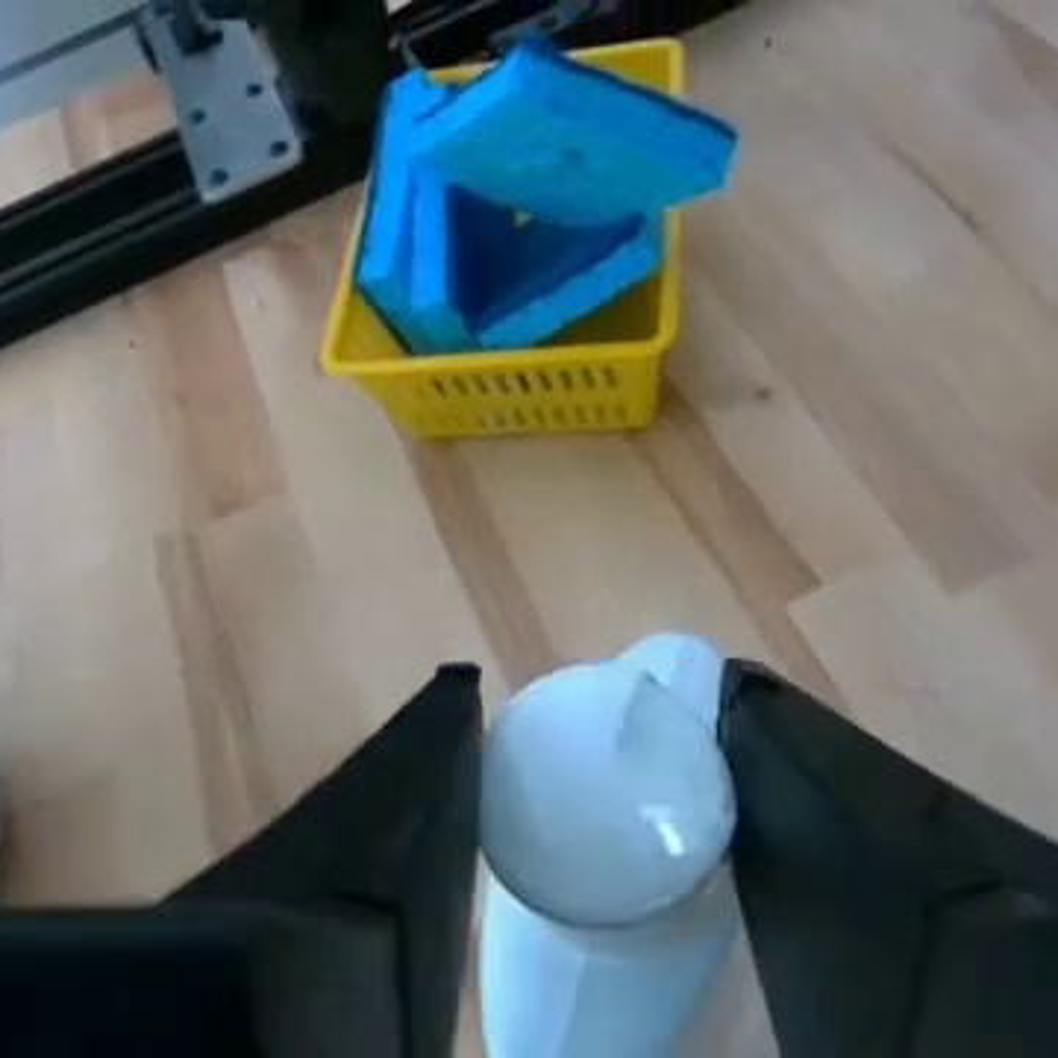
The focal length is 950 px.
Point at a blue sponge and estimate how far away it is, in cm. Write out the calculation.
Location: (553, 136)
Opposite edges: (453, 97), (695, 195)
Size in pixels = sqrt((695 - 453)**2 + (195 - 97)**2) = 261 px
True size ~ 7.1 cm
Distance from the camera = focal length * true size / size in pixels = 950 * 7.1 / 261 = 25.8 cm
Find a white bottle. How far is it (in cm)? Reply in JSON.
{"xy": [606, 792], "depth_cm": 9.0}
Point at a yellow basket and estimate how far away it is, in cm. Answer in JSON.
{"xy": [574, 383], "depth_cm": 31.5}
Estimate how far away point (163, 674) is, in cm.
33.6
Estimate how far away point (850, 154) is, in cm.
39.1
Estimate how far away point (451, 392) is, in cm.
32.4
